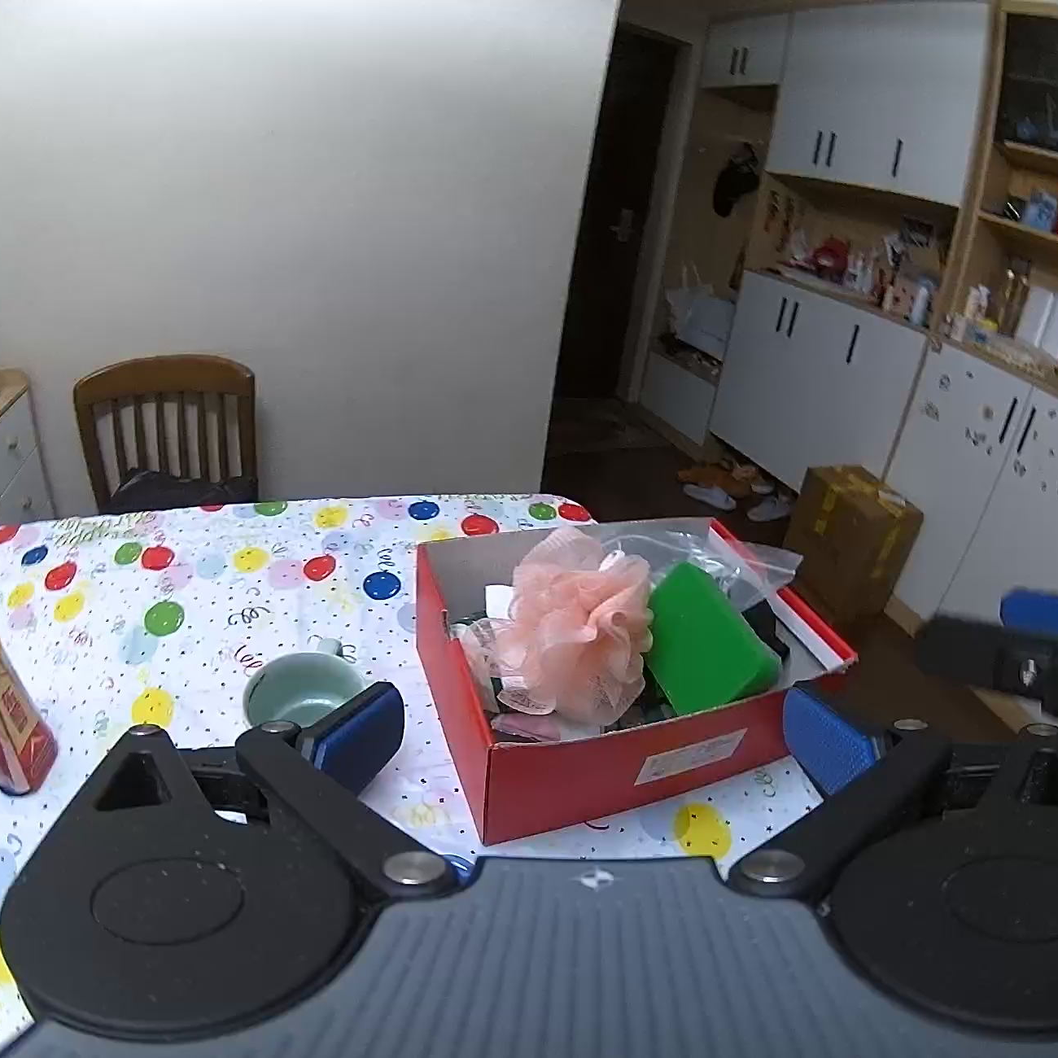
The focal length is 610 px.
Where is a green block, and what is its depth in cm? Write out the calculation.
Pixel: (703, 644)
Opposite edges: (657, 682), (738, 614)
Size in the image = √((738 - 657)² + (682 - 614)²) = 106 px
Physical size ≈ 7.2 cm
Depth = focal length · physical size / size in the image = 610 · 7.2 / 106 = 41.4 cm
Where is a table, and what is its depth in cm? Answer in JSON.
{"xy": [194, 570], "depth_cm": 52.6}
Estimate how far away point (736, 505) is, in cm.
254.5
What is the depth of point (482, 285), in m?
1.267
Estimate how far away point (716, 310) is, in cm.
277.7
